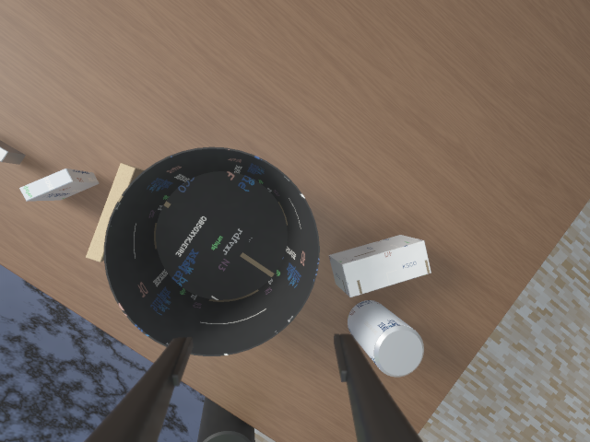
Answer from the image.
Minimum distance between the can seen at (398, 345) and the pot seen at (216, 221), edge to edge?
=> 11.9 cm
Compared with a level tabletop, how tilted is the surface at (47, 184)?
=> 1 deg
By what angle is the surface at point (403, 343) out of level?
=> 0 deg
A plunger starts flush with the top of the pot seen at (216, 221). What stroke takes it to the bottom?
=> 16.0 cm
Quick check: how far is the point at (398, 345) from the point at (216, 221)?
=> 29.5 cm
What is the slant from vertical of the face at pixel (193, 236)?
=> 90 deg
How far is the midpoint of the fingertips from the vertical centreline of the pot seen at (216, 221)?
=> 3.3 cm
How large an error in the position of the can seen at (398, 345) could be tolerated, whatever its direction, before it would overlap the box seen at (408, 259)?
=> 3.7 cm
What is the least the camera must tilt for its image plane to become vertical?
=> 81 deg
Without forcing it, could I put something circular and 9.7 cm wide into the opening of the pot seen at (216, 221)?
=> yes
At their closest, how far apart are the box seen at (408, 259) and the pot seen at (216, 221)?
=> 5.7 cm
